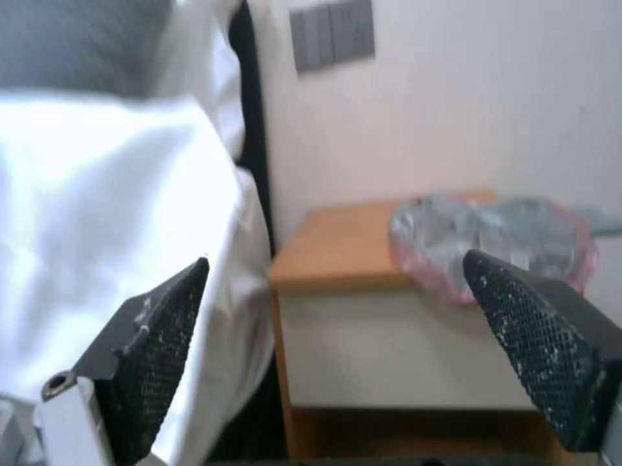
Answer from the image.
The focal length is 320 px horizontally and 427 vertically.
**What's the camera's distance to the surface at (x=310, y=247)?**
roughly 519 mm

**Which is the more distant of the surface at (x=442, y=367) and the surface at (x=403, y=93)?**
the surface at (x=403, y=93)

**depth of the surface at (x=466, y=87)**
roughly 625 mm

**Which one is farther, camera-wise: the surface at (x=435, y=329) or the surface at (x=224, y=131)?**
the surface at (x=224, y=131)

